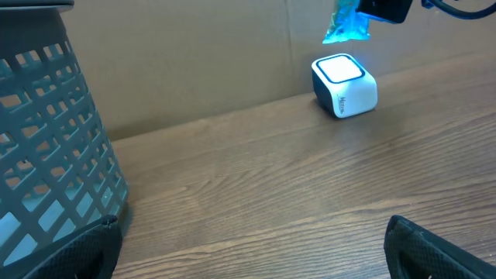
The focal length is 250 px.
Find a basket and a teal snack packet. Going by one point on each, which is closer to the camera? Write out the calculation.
Basket: pixel (64, 185), depth ≈ 22.6 cm
Teal snack packet: pixel (349, 26), depth ≈ 39.6 cm
Comparison: 22.6 < 39.6
Answer: basket
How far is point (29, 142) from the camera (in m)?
0.198
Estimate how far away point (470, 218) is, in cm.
25.3
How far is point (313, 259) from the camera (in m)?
0.253
